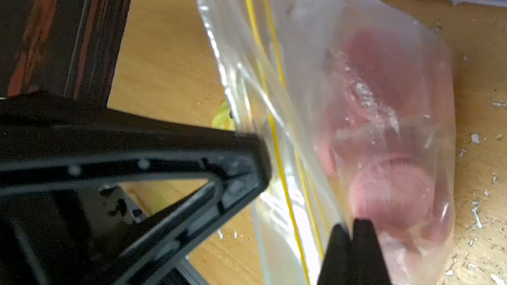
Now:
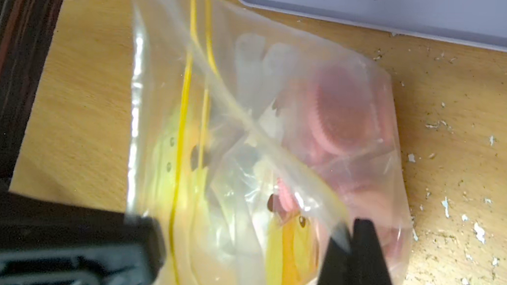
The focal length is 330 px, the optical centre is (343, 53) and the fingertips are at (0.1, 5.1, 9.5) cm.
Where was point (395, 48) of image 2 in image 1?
[456, 19]
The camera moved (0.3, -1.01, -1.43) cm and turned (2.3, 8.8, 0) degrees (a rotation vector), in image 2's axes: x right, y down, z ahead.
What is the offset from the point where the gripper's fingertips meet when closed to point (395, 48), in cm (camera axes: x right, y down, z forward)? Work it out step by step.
Match in image 1: (456, 19)
Lens distortion: small, but non-square pixels can throw off triangulation
Depth: about 26.4 cm
Right of the camera = (x - centre x) * depth / focal length = (395 - 343) * 26.4 / 330 = 4.2 cm
Down from the camera = (y - centre y) * depth / focal length = (48 - 53) * 26.4 / 330 = -0.4 cm
From the fingertips = (right, down, depth) - fingertips = (4.2, -0.4, 26.4) - (0.1, 5.1, 9.5) = (4.1, -5.5, 16.9) cm
If I closed now, would that point be between the fingertips? no
